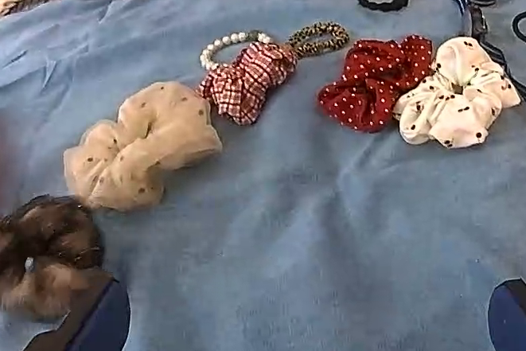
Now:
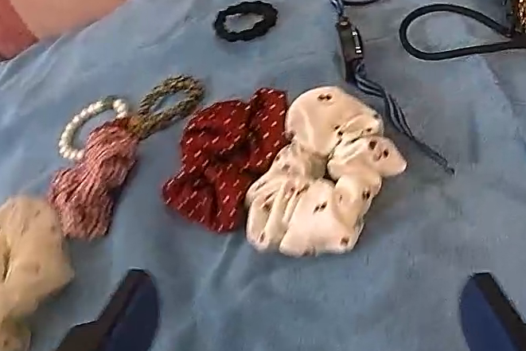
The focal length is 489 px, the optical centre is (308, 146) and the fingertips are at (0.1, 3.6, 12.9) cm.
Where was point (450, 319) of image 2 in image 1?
out of view
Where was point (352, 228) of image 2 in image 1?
[484, 128]
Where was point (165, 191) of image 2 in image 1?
[322, 93]
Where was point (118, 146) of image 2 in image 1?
[283, 53]
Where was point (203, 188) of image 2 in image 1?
[360, 93]
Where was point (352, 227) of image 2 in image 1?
[484, 128]
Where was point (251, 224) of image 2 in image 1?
[404, 118]
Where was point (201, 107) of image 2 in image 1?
[352, 43]
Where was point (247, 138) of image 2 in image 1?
[398, 66]
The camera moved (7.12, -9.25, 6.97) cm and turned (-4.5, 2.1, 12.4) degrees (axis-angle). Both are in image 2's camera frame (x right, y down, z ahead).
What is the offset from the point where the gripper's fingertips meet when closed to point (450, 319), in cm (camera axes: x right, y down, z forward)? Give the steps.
In image 1: out of view, so can't triangulate
Depth ~ 19.6 cm
Right of the camera ~ 6.1 cm
Down from the camera ~ 7.5 cm
Offset = (right, down, depth) - fingertips = (6.1, 7.5, 19.6) - (0.1, 3.6, 12.9) = (6.0, 3.9, 6.7) cm
Would closing now pinch that exact spot? no
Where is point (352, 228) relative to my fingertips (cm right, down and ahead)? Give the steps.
In image 1: (484, 128)
Lens distortion: small
Without the rotation = (484, 128) rotated by (4.5, -2.1, -12.4) degrees = (454, 55)
Shift in y = 55 - 228 = -173 px
Pixels from centre = 55 - 146 = -91 px
Depth = (focal length * move down - pixels from centre * move ahead) / shift = (489 * (-9.25) - (-91) * 6.97) / (-173) = (-4523.25 - (-634.27)) / (-173) = -3888.98 / (-173) = 22.5 cm
Right of the camera = (x - centre x) * depth / focal length = (352 - 308) * 22.5 / 489 = 2.0 cm
Down from the camera = (y - centre y) * depth / focal length = (228 - 146) * 22.5 / 489 = 3.8 cm
Offset = (right, down, depth) - fingertips = (2.0, 3.8, 22.5) - (0.1, 3.6, 12.9) = (1.9, 0.2, 9.6) cm
Would closing now pinch that exact spot? no
